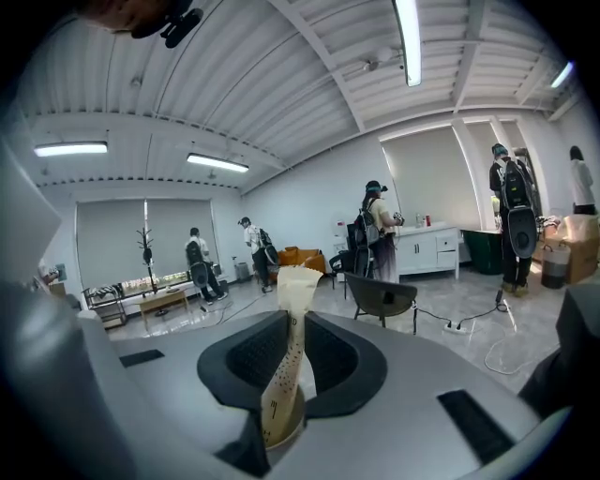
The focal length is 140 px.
**Question:** I want to know how far the spot at pixel 241,288 is from the camera. Answer in a sentence.
**Answer:** The z-distance from the camera to the spot at pixel 241,288 is 3.16 metres.

**Question:** I want to know how far the spot at pixel 262,218 is from the camera. Answer in a sentence.
**Answer:** The z-distance from the camera to the spot at pixel 262,218 is 3.81 metres.

**Question:** I want to know how far the spot at pixel 314,232 is from the camera. Answer in a sentence.
**Answer:** The z-distance from the camera to the spot at pixel 314,232 is 3.03 metres.

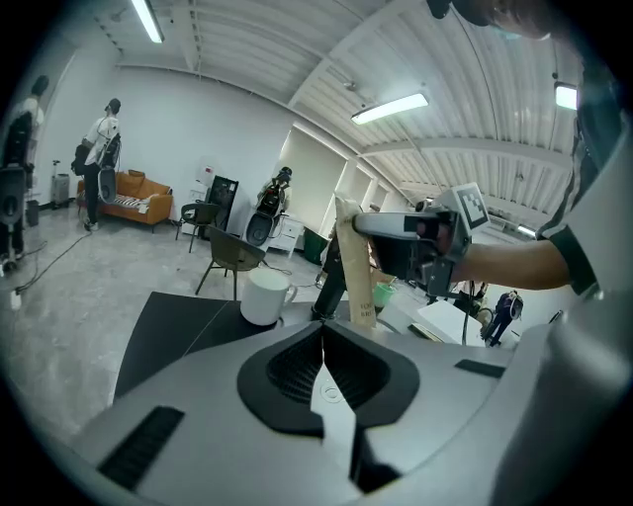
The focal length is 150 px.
**Question:** I want to know how far the spot at pixel 285,138 is from the camera. Answer in a sentence.
**Answer:** The z-distance from the camera to the spot at pixel 285,138 is 2.43 metres.

**Question:** I want to know how far the spot at pixel 275,120 is from the camera. Answer in a sentence.
**Answer:** The z-distance from the camera to the spot at pixel 275,120 is 2.18 metres.

**Question:** I want to know how far the spot at pixel 415,171 is from the camera. Answer in a sentence.
**Answer:** The z-distance from the camera to the spot at pixel 415,171 is 2.97 metres.

